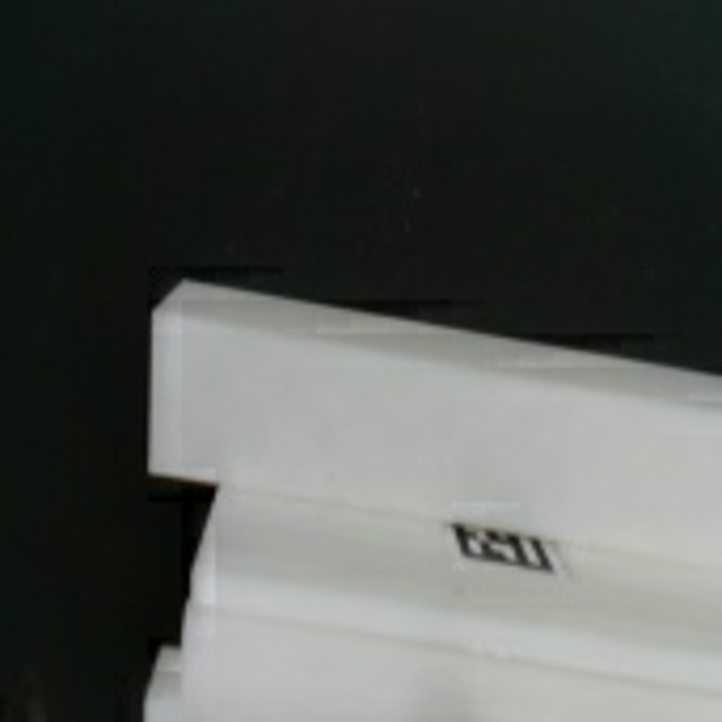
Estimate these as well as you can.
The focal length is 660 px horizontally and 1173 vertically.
> What's the distance to the point at (403, 90) from the camera position? Answer in inches.
6.5 inches
> What's the distance from my viewpoint to the point at (348, 158)? Answer in inches.
6.6 inches
> What distance separates the point at (508, 78) from the camera? Answer in inches.
6.6 inches
> Estimate how far from the lens the point at (306, 14) is. Answer in inches.
6.4 inches
> Checking: how far is the point at (35, 369) from my camera right now? Answer in inches.
6.7 inches
> How far away from the viewer does the point at (301, 234) sit? Answer in inches.
6.6 inches
> How far off is the point at (508, 466) from whoever took this picture? Answer in inches.
5.8 inches
> If you stretched a string from the point at (348, 158) straight to the point at (508, 466), how long would it be? Answer in inches.
2.3 inches
